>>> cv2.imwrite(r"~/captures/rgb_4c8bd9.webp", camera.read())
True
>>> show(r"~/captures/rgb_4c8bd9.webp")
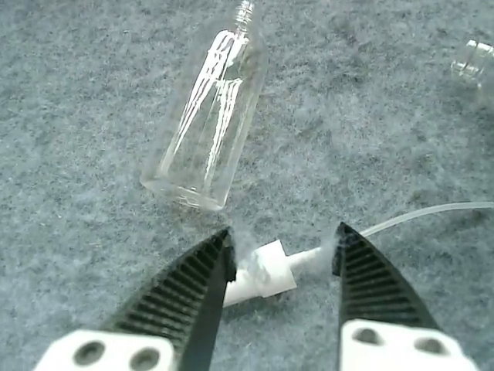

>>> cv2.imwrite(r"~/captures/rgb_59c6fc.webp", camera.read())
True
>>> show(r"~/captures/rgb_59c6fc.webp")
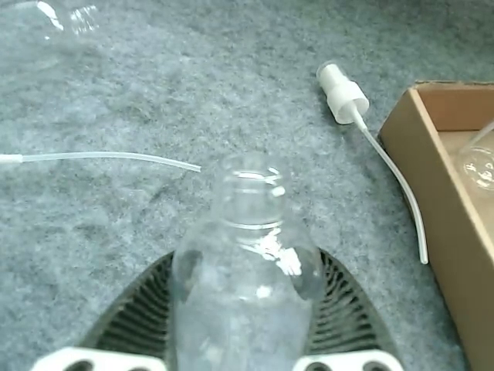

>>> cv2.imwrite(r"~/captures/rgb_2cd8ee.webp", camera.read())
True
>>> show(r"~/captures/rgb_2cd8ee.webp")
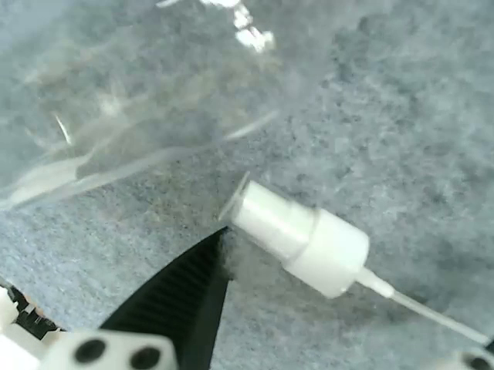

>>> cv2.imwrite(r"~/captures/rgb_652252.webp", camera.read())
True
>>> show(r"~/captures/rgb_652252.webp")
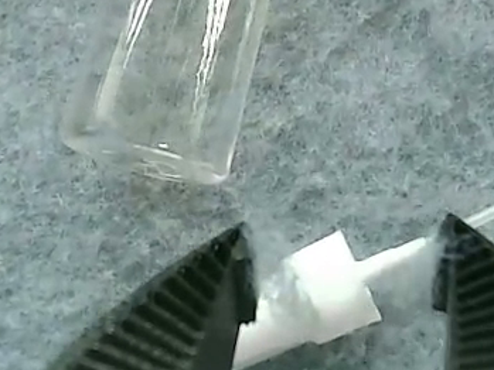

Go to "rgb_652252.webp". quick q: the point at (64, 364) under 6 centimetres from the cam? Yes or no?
no
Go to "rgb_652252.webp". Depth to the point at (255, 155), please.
Approximately 17.5 centimetres.
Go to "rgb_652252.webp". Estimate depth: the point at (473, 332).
I'd say 9.7 centimetres.
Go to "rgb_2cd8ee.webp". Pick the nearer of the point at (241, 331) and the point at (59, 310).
The closer one is the point at (241, 331).
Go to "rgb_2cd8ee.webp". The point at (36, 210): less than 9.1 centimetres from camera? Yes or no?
no
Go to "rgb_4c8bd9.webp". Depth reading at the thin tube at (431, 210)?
17.7 centimetres or so.
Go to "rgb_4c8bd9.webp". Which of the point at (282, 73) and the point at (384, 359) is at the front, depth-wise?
The point at (384, 359) is the nearer one.
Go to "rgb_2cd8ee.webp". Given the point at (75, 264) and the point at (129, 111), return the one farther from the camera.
My answer is the point at (75, 264).
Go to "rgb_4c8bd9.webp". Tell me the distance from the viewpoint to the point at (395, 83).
19.8 centimetres.
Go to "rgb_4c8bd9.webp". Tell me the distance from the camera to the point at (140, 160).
Approximately 19.4 centimetres.
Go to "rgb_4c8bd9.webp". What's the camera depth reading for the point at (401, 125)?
About 19.1 centimetres.
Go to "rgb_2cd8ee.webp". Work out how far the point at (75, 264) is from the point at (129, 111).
roughly 9.1 centimetres
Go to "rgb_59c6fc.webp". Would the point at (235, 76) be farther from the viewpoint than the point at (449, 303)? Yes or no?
yes
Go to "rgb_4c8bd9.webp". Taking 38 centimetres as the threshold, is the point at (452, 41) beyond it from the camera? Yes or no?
no
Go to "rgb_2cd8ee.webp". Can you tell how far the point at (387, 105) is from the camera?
About 9.1 centimetres.
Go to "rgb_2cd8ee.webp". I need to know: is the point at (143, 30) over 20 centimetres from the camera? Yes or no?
no
